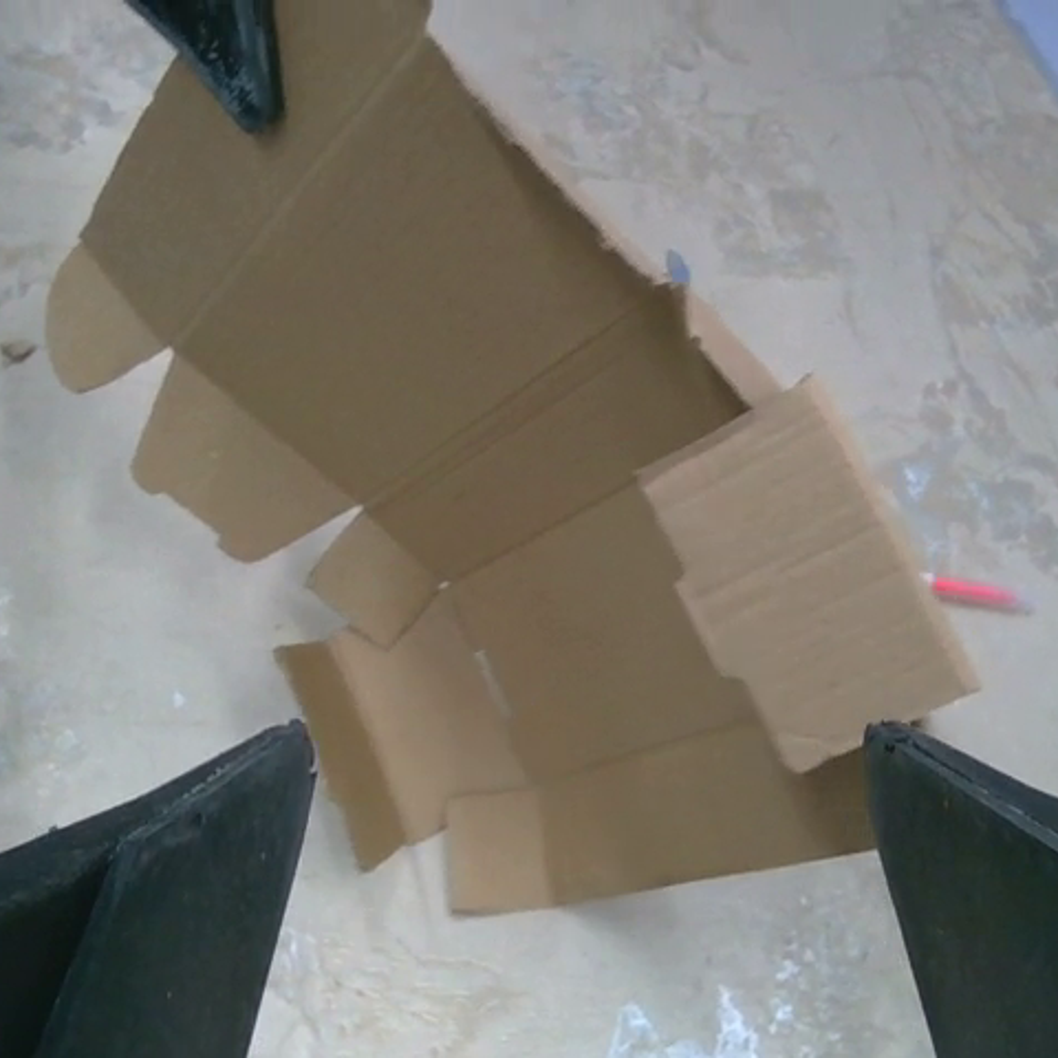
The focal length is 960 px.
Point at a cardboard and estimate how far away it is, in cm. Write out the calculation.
Location: (620, 574)
Edges: (282, 126), (743, 870)
Span in the image = √((743 − 282)² + (870 − 126)²) = 875 px
True span ≈ 25.3 cm
Distance = focal length × true span / span in the image = 960 × 25.3 / 875 = 27.8 cm
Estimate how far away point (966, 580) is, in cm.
47.3
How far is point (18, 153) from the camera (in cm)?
51.1
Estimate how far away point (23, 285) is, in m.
0.473
